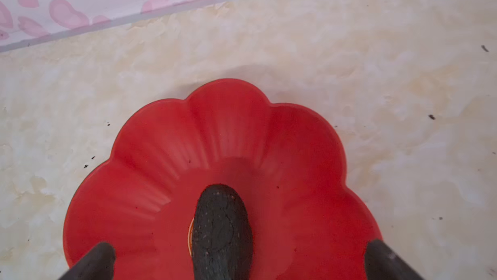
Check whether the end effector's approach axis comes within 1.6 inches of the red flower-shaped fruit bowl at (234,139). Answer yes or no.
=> no
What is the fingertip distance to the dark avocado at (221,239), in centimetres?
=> 11.9
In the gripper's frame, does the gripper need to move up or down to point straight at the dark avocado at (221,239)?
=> down
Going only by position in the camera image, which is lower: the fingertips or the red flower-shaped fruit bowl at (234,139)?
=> the fingertips
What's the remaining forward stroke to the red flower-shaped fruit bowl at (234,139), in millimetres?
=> 167
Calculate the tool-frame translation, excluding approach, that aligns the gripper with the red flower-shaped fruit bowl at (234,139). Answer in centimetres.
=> 0.2 to the right, then 7.0 down
